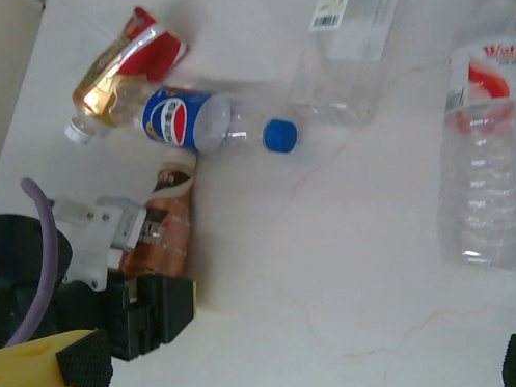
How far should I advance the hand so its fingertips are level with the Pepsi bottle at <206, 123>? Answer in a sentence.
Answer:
The approach depth from the fingertips to the Pepsi bottle at <206, 123> is about 31.5 centimetres.
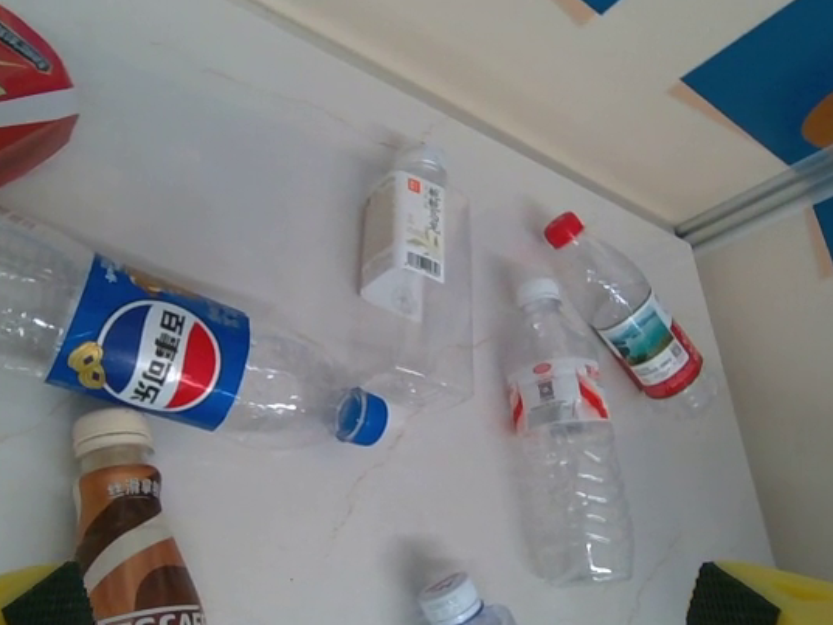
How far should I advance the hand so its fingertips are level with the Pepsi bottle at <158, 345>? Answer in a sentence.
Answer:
The approach depth from the fingertips to the Pepsi bottle at <158, 345> is about 16.9 centimetres.
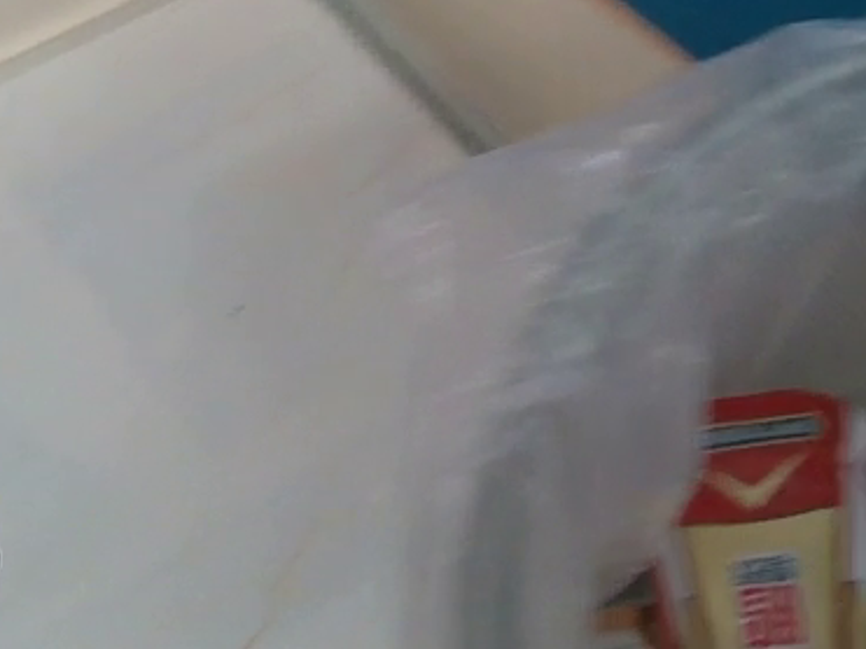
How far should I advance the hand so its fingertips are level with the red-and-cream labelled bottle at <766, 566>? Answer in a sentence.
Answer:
The approach depth from the fingertips to the red-and-cream labelled bottle at <766, 566> is about 8.7 centimetres.
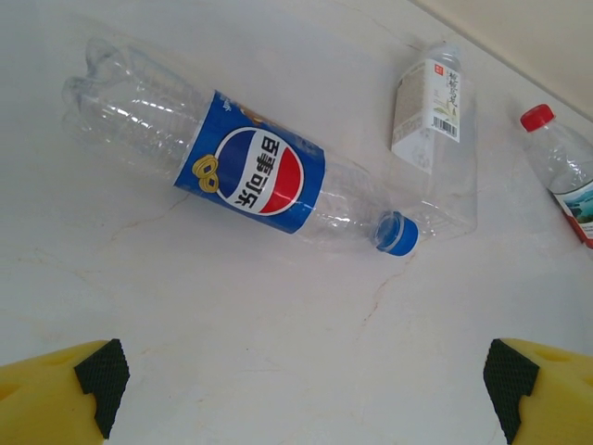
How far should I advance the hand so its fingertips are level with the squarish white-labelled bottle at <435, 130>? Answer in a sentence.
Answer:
The approach depth from the fingertips to the squarish white-labelled bottle at <435, 130> is about 23.3 centimetres.
